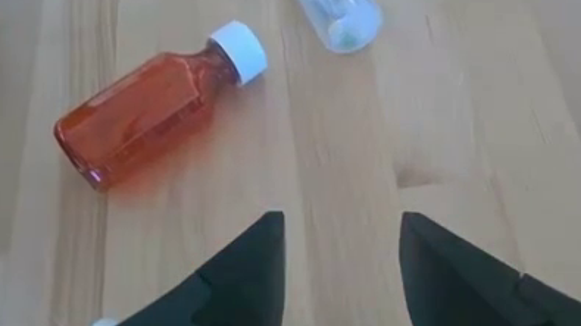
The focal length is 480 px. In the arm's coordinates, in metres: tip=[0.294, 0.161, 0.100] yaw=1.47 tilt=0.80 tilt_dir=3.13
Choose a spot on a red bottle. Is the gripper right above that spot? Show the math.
Red bottle: pixel (153, 113)
Going straight down, the gripper lands at: (352, 298)
Error right in the picture ≈ -0.087 m
Error up in the picture ≈ 0.078 m
Picture right, in the arm's axes = (cos(yaw), sin(yaw)) = (cos(1.47), sin(1.47)) = (0.101, 0.995)
Picture up, in the arm's axes = (-sin(yaw), cos(yaw)) = (-0.995, 0.101)
Move = error right × picture right + error up × picture up = -0.087 × (0.101, 0.995) + 0.078 × (-0.995, 0.101) = (-0.086, -0.079) m
New position = tip + move = (0.294, 0.161) + (-0.086, -0.079) = (0.208, 0.082) m
Length of the move = √((-0.086)² + (-0.079)²) = 0.117 m
Lined up (within 0.02 m)? 0.117 ≥ 0.02, so no
